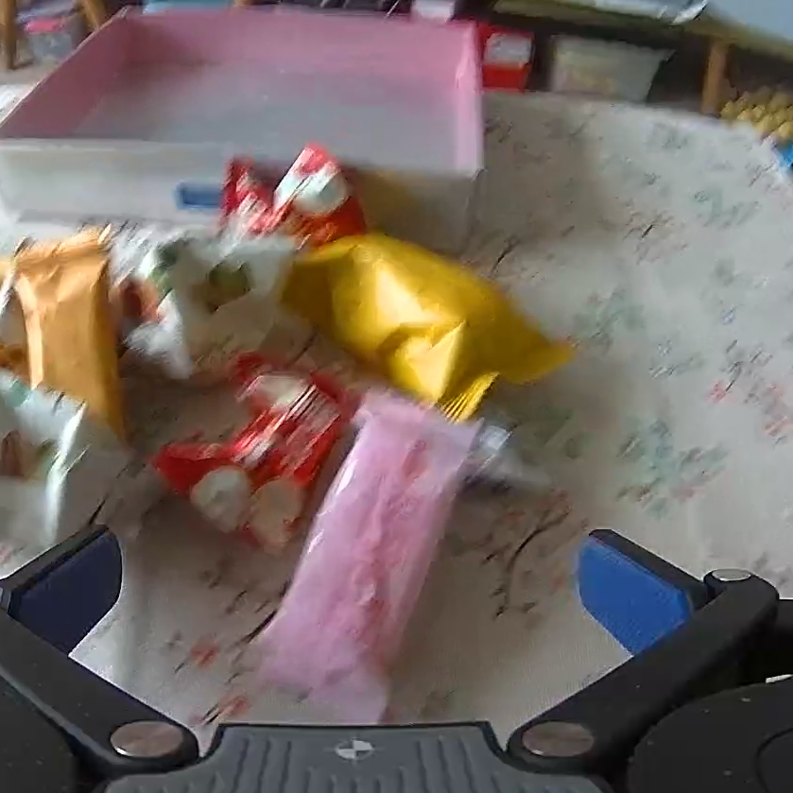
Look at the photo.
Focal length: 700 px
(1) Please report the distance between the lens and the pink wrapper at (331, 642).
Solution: 18.5 cm
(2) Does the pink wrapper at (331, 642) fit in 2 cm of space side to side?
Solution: no
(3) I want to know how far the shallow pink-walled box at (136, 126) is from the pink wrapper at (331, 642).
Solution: 34.2 cm
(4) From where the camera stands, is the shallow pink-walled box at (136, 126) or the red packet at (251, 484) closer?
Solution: the red packet
